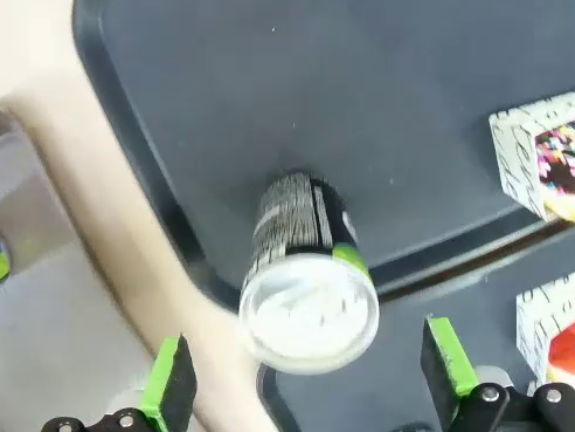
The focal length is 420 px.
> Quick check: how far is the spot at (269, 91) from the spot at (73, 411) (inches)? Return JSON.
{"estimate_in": 12.9}
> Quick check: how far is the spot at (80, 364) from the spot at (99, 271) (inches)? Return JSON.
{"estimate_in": 3.8}
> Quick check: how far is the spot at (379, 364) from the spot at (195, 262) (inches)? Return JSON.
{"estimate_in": 6.2}
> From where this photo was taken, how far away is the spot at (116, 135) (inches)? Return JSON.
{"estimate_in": 9.1}
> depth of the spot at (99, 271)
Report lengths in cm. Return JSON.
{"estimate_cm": 27.6}
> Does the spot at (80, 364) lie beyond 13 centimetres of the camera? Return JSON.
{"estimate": true}
